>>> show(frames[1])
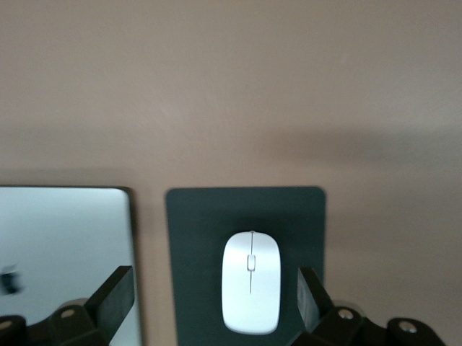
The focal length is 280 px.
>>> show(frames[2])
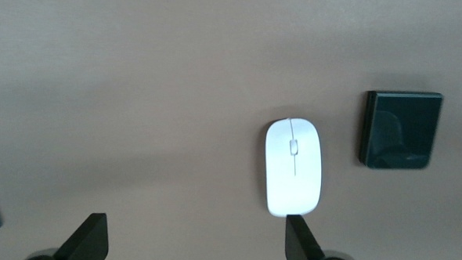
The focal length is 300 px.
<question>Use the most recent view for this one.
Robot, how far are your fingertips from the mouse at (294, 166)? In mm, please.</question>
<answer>Around 172 mm.</answer>
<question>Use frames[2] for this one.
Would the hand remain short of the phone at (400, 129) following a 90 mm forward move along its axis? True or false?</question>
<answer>True.</answer>
